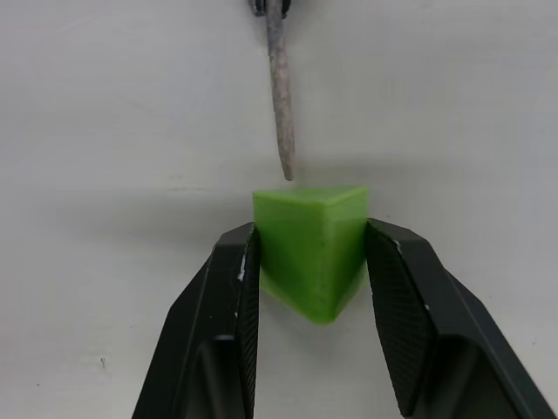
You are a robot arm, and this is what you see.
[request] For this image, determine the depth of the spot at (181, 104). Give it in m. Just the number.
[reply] 0.101
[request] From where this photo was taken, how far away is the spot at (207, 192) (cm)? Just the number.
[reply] 10.0
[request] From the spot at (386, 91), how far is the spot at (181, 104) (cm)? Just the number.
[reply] 6.0
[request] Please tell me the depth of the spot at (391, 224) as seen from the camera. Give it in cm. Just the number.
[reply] 8.9
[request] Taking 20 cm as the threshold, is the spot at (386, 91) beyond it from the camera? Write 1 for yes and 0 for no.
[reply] 0
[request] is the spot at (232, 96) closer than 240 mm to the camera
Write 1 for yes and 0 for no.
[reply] 1
